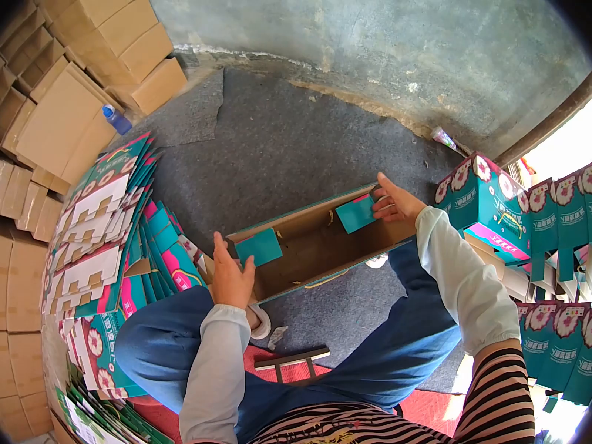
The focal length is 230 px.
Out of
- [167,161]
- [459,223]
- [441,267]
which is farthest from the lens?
[167,161]

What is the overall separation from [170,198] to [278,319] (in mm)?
584

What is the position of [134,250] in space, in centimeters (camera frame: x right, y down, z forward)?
(-41.5, 6.9, 47.6)

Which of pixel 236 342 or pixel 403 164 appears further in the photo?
pixel 403 164

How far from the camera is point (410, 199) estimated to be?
1.236 ft

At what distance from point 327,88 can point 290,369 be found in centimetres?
110.4

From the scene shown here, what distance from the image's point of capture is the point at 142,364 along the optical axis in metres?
0.228

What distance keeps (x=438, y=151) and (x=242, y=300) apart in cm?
93.4

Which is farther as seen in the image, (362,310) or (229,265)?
(362,310)

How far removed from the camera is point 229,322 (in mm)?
326

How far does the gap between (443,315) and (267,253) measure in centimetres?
36.1

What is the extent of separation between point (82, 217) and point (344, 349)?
97.7 centimetres

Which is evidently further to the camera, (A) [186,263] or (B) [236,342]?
(A) [186,263]

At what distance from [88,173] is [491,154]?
171.4 centimetres

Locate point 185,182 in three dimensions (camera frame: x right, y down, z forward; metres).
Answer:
(-0.415, -0.152, 0.781)

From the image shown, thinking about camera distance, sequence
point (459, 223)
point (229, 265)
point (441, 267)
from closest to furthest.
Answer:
point (441, 267), point (229, 265), point (459, 223)

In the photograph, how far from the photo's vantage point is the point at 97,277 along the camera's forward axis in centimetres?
40.7

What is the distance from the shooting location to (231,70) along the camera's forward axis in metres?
0.886

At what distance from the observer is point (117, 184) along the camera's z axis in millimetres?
544

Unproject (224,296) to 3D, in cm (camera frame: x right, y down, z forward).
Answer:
(-11.9, 12.3, 35.3)

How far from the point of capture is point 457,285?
274 millimetres

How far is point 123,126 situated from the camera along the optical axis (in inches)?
30.71

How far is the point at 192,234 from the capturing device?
2.392 ft
